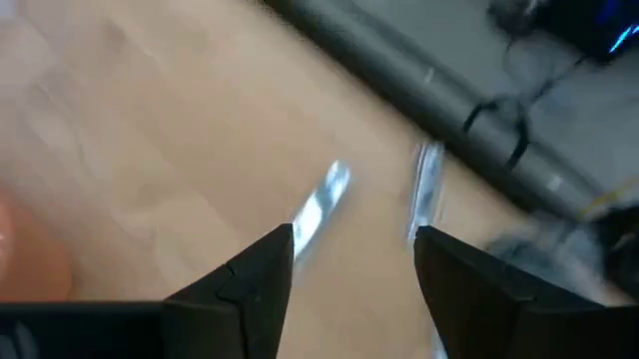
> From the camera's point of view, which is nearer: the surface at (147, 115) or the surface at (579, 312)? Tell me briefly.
That's the surface at (579, 312).
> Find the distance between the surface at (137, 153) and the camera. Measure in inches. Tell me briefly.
Depth: 9.1 inches.
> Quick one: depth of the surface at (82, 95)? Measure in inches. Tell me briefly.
The surface at (82, 95) sits about 9.7 inches away.
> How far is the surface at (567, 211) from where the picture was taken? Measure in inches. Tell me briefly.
Close to 10.1 inches.
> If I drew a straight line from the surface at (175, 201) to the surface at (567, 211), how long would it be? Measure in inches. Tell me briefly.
Somewhere around 11.8 inches.
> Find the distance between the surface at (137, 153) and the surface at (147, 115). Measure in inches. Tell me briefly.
It comes to 1.4 inches.
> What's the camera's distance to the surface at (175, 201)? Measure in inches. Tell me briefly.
Somewhere near 8.6 inches.
